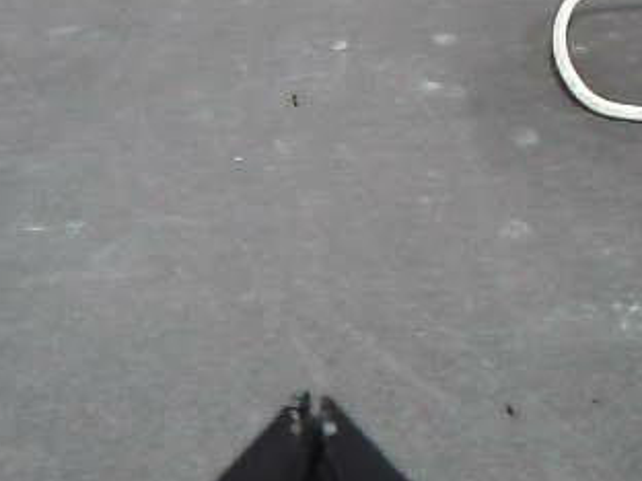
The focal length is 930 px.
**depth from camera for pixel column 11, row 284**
0.383 m

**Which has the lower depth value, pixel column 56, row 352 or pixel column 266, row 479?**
pixel column 266, row 479

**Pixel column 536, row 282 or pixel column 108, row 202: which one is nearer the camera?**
pixel column 536, row 282

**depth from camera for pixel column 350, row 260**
0.386 m

